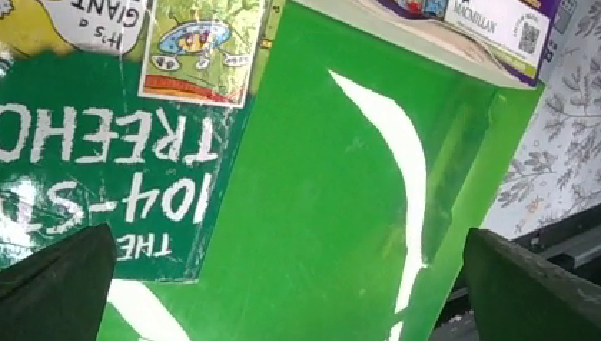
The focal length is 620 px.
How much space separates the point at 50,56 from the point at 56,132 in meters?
0.021

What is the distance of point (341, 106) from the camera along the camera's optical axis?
0.863ft

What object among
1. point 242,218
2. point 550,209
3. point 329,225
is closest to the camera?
point 242,218

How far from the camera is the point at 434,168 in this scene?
0.974 feet

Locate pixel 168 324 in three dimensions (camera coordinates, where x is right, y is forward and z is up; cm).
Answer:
(-5.2, 24.1, -6.0)

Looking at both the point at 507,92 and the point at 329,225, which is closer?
the point at 329,225

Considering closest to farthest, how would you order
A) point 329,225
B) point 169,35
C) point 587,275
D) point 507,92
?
point 169,35, point 329,225, point 507,92, point 587,275

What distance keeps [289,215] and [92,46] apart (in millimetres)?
119

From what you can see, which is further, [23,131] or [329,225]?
[329,225]

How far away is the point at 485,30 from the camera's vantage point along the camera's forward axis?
257 mm

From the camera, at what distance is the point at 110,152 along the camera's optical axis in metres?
0.183

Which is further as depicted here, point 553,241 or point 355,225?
point 553,241

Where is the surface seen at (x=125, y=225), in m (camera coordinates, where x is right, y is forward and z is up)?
(-0.055, 0.193, -0.017)

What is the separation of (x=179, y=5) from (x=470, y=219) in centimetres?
19.2

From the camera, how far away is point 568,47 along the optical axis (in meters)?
0.382

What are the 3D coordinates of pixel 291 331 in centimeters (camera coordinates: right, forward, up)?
(-0.4, 27.5, -7.2)

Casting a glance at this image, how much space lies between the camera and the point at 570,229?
0.476m

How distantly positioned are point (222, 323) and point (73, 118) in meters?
0.118

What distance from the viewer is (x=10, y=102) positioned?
161 millimetres

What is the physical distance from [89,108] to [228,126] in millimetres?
48

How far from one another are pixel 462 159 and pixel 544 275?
200 mm

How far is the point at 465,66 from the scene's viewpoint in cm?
27.3

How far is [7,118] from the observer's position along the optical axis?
0.162 meters
